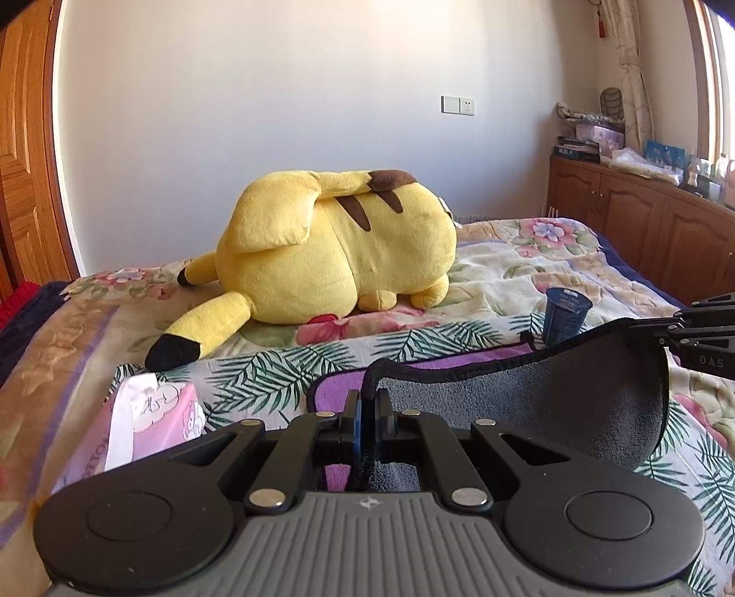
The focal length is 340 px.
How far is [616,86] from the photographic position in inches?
47.15

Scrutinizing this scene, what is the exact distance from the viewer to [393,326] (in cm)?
49.2

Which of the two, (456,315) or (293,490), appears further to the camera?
(456,315)

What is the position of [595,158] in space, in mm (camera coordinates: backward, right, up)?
(-1257, 1082, 772)

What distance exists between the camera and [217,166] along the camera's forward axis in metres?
1.25

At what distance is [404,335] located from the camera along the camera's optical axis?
439mm

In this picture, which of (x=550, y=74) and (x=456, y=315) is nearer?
(x=456, y=315)

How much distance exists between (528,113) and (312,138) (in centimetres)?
109.9

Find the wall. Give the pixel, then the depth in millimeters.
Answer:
[276,115], 1199 millimeters

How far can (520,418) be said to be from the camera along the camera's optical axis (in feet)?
0.67

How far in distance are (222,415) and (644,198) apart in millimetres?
1566

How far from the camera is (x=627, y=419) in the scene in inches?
7.31

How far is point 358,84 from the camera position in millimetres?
1203

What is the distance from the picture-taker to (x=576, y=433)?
192mm

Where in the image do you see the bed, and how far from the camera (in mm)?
(528, 276), 641 mm

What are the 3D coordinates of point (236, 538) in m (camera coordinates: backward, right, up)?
(-0.046, -0.023, -0.038)

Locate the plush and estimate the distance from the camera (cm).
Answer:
[340,248], 49.1 cm

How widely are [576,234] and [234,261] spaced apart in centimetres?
88.4

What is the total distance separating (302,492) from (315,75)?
152.0 centimetres

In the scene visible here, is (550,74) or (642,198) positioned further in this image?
(550,74)

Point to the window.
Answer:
(717, 78)
